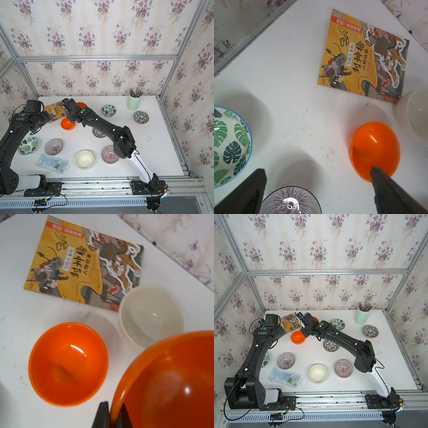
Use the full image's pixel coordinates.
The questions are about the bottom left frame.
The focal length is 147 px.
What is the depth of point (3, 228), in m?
0.338
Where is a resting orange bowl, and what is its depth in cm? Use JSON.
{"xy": [68, 363], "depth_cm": 23.9}
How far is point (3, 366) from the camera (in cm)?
24.8
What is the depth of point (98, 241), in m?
0.343
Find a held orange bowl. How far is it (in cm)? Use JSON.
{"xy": [197, 395], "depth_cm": 12.6}
